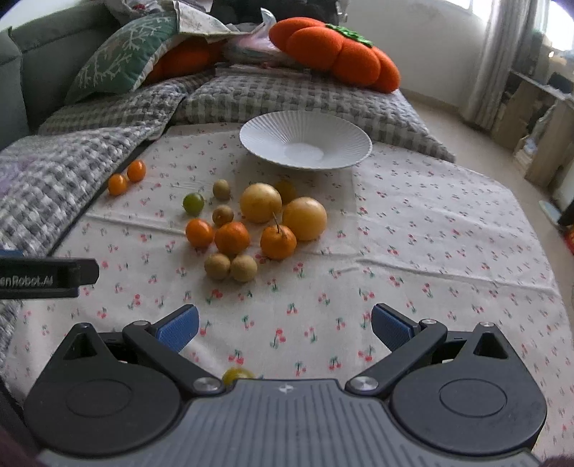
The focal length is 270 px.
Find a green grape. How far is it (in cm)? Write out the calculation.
Position in the image: (194, 201)
Edges: (188, 213), (198, 192)
Apparent size = √((198 − 188)² + (213 − 192)²) = 23 px
True size ≈ 2.9 cm
Depth = focal length × true size ÷ apparent size = 270 × 2.9 ÷ 23 = 34.0 cm
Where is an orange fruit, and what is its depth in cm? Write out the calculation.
Position in the image: (232, 237)
Edges: (217, 247), (247, 230)
Apparent size = √((247 − 217)² + (247 − 230)²) = 34 px
True size ≈ 3.8 cm
Depth = focal length × true size ÷ apparent size = 270 × 3.8 ÷ 34 = 30.2 cm
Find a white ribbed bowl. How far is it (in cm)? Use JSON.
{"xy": [287, 138], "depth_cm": 44.3}
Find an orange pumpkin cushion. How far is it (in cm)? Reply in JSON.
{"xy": [319, 46], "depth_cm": 46.9}
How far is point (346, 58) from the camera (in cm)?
48.3
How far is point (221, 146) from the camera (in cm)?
44.6
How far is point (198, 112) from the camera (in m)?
0.487
